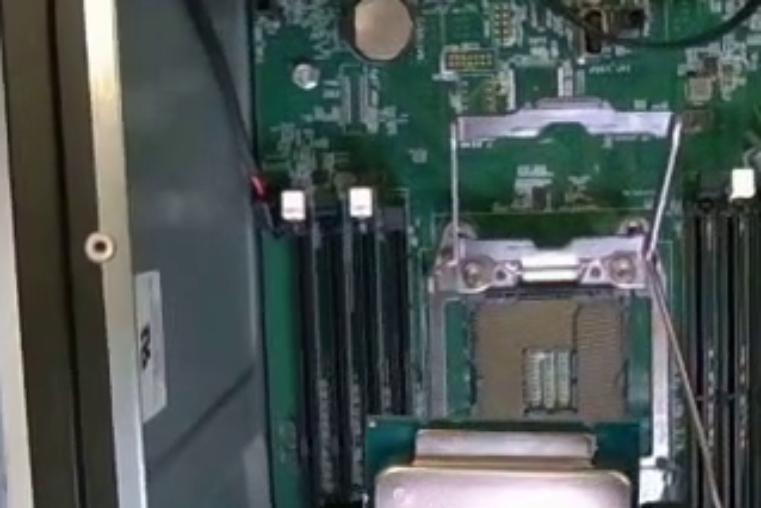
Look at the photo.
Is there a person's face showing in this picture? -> No, there isn't.
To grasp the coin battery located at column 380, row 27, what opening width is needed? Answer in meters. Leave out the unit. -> 0.022
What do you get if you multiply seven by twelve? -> Seven times twelve is 84.
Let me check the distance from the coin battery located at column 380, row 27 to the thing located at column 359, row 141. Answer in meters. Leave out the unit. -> 0.036
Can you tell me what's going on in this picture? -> It looks down into a computer case at a green motherboard with an open processor socket, dark memory slots on either side, and a processor with a metal lid near the bottom edge.
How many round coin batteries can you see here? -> Just one.
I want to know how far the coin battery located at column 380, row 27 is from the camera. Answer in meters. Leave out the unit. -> 0.291
